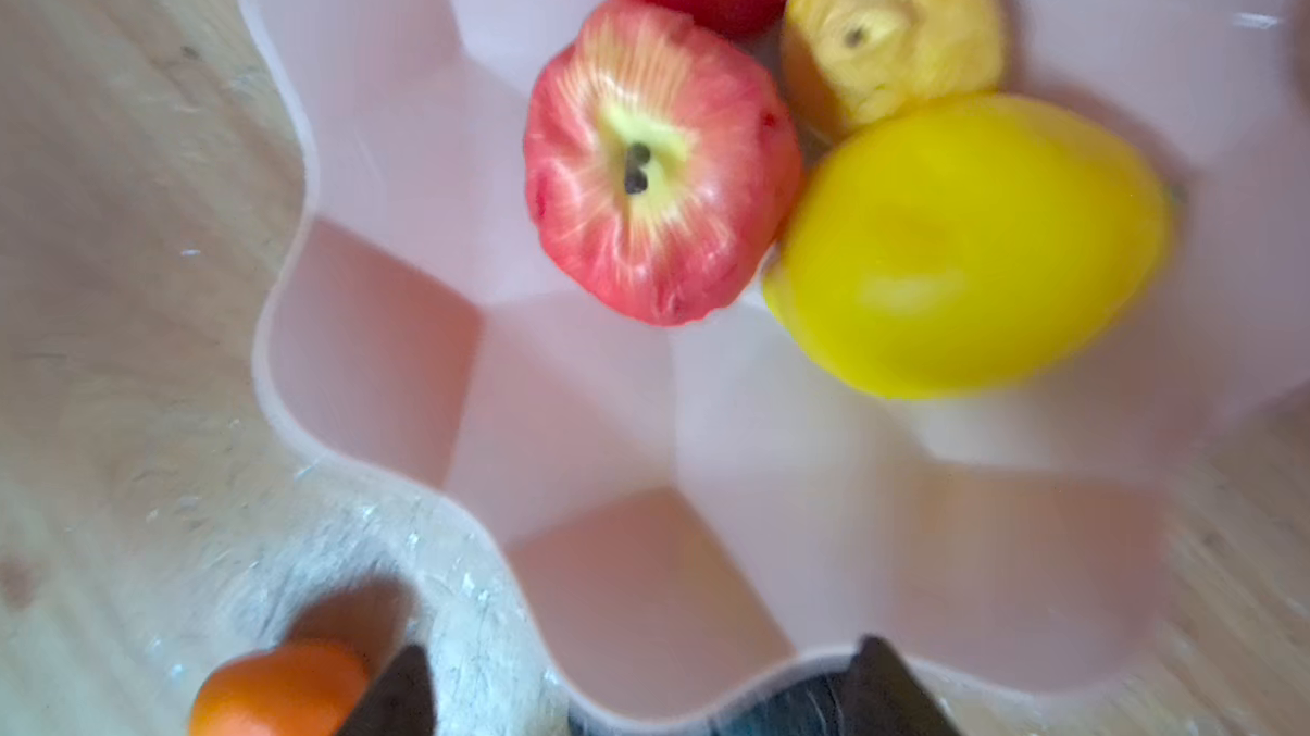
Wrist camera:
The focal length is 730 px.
With image x growing to the right, if the target is the small wrinkled yellow fruit at (896, 39) and the gripper is at the wrinkled red apple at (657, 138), is the error (target x minus gripper x) positive or negative?
positive
If the photo were rotated 90 degrees clockwise, would the small wrinkled yellow fruit at (896, 39) appear below or above the wrinkled red apple?
below
